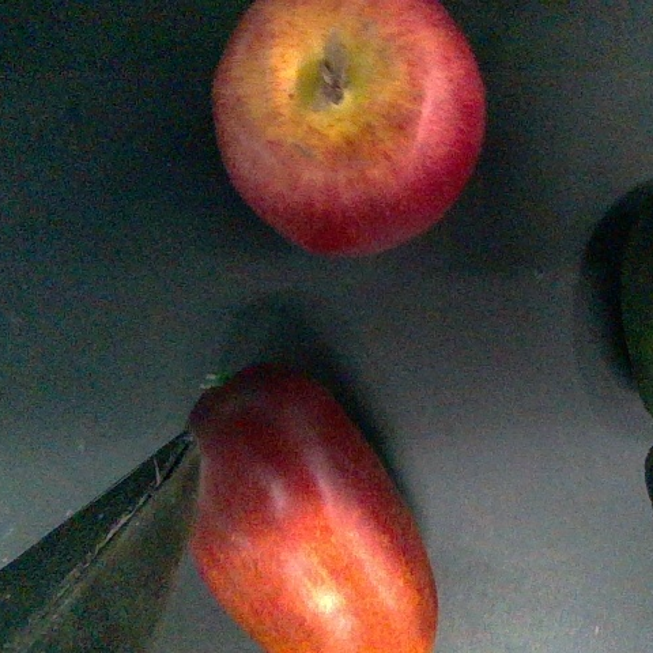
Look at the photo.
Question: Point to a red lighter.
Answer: Red lighter not visible

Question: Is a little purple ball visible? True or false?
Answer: False

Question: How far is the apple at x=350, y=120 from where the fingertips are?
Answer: 8.2 cm

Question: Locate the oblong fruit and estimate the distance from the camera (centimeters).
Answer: x=310, y=531, 14.9 cm

